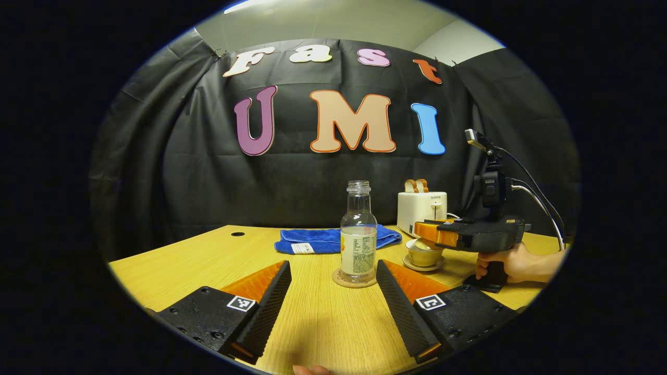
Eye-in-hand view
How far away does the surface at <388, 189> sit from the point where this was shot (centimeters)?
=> 65.3
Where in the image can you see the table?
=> <208, 254>
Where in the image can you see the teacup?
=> <425, 253>
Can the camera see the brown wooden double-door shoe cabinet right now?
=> no
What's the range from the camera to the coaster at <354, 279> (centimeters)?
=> 24.2
